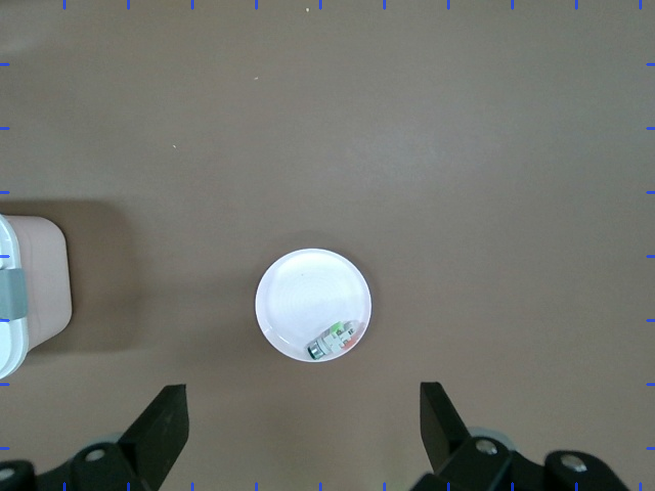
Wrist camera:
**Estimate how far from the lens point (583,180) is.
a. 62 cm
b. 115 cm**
a

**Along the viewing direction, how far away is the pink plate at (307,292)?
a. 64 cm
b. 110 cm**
a

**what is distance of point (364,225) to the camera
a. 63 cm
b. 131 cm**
a

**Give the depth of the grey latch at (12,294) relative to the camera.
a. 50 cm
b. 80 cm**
a

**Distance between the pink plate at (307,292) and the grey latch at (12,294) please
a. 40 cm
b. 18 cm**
a

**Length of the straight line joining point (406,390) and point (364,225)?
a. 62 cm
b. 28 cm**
b

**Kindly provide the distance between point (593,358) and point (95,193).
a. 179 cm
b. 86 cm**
b

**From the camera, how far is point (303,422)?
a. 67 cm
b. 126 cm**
a

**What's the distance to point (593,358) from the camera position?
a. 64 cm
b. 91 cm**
a

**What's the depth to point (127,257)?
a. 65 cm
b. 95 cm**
a

